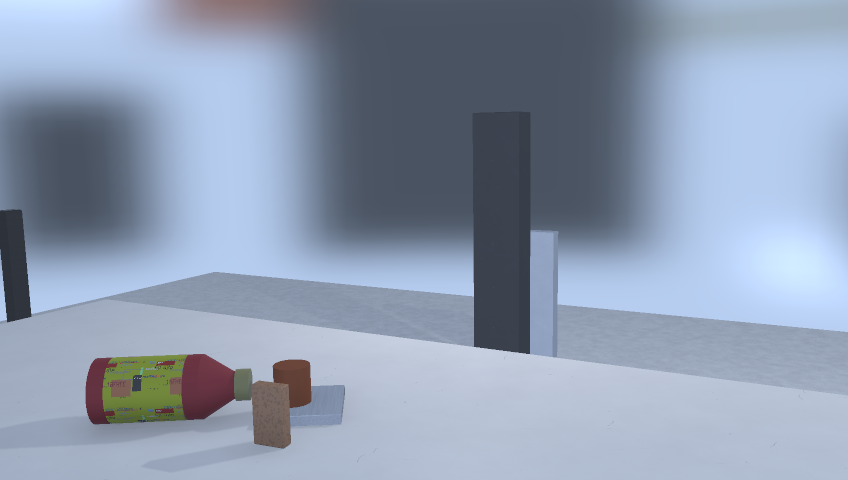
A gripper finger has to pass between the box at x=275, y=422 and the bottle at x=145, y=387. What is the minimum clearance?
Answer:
5 centimetres
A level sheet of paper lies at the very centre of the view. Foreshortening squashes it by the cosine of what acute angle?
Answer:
82°
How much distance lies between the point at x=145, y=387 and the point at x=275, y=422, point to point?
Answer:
13 centimetres
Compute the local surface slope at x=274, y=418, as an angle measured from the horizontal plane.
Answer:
90°
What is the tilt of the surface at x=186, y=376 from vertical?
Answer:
37°
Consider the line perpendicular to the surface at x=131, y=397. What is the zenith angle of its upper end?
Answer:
85°
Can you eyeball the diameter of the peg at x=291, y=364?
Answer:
4 centimetres
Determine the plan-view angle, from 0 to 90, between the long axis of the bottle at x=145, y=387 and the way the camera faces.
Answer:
85°
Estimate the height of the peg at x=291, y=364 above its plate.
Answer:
4 centimetres
